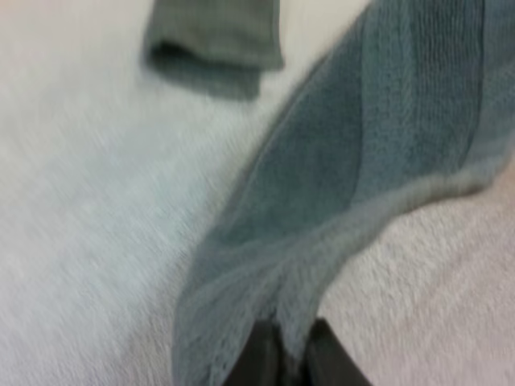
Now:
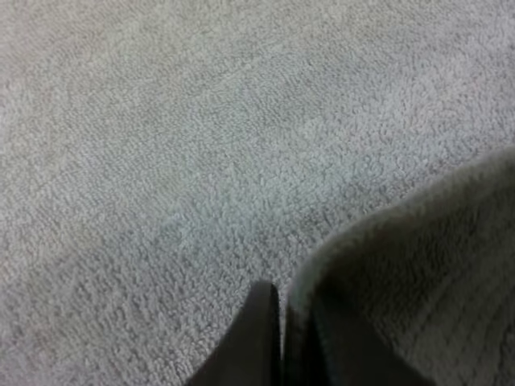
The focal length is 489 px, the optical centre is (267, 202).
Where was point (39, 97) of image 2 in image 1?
out of view
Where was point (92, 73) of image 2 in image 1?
out of view
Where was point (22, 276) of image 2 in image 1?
out of view
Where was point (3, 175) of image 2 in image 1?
out of view
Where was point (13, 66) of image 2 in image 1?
out of view
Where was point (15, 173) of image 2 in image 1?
out of view
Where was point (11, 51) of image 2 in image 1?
out of view
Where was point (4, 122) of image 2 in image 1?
out of view
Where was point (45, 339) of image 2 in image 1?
out of view
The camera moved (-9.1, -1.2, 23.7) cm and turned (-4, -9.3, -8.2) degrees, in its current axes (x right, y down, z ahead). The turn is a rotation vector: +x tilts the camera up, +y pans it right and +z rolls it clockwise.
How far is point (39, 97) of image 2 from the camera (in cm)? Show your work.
Same point in image 1: out of view, so can't triangulate
Depth: about 21.7 cm
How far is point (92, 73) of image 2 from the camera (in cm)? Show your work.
Same point in image 1: out of view, so can't triangulate
Depth: about 22.2 cm
